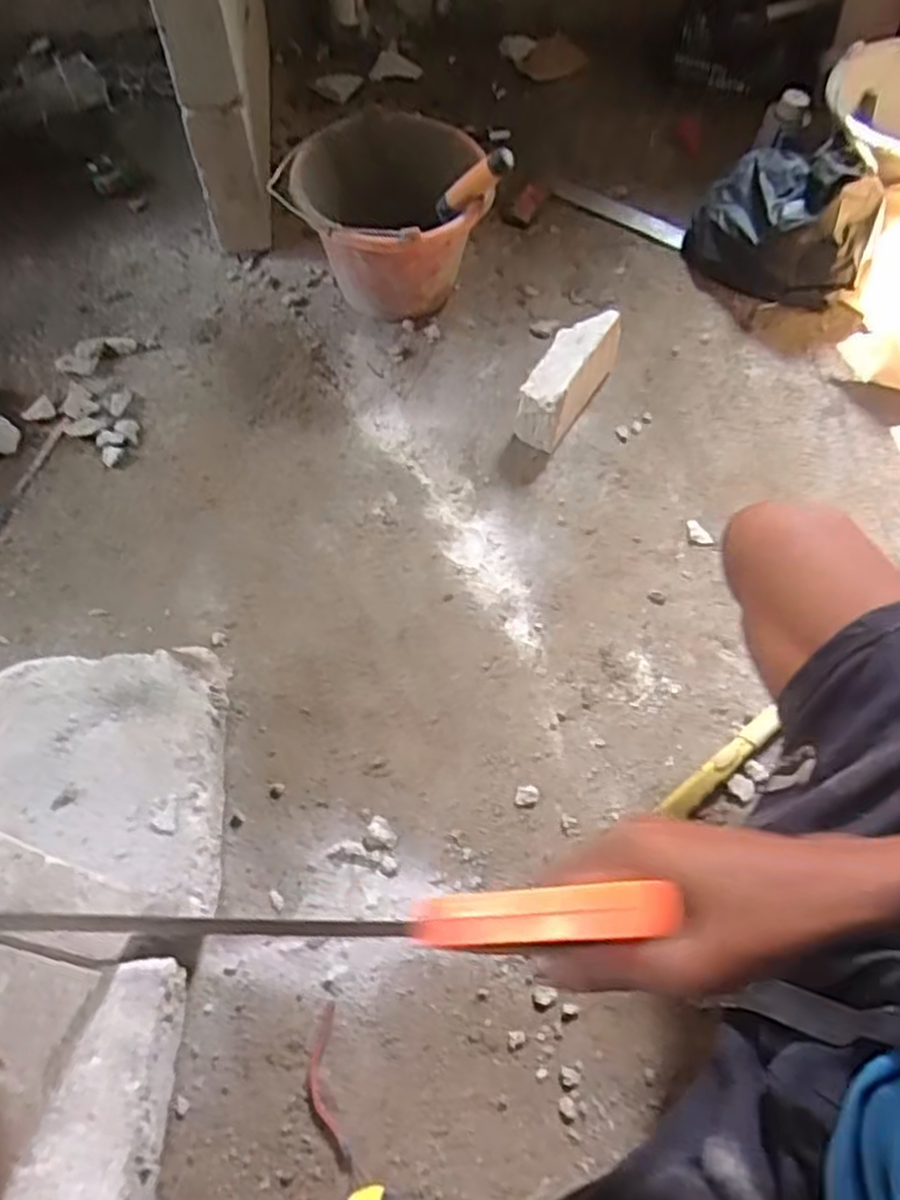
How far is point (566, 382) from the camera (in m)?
0.891
